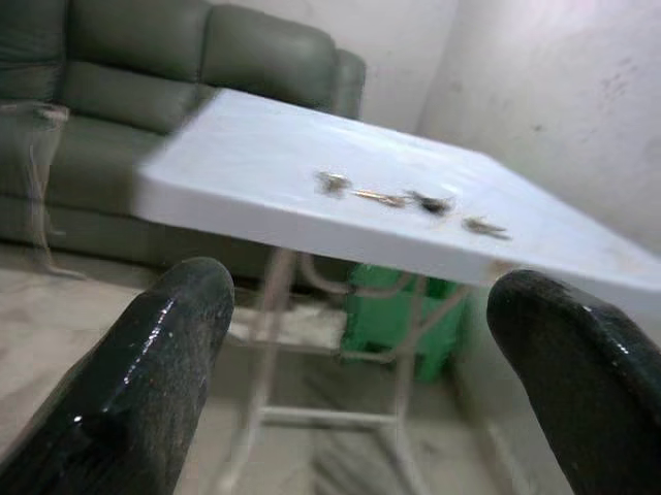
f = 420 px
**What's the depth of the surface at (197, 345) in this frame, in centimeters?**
It's 7.9 cm away.

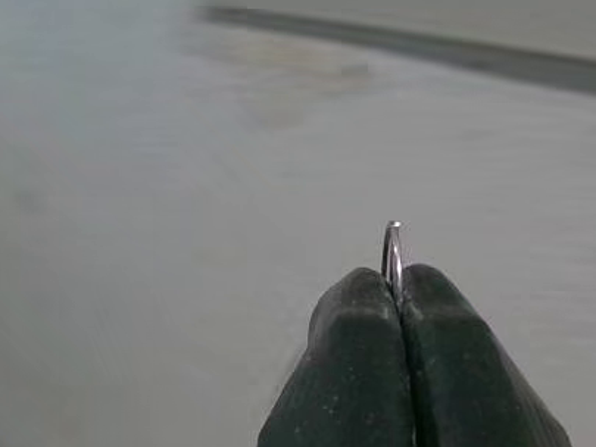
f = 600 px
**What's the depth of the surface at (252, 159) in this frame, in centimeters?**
It's 34.6 cm away.

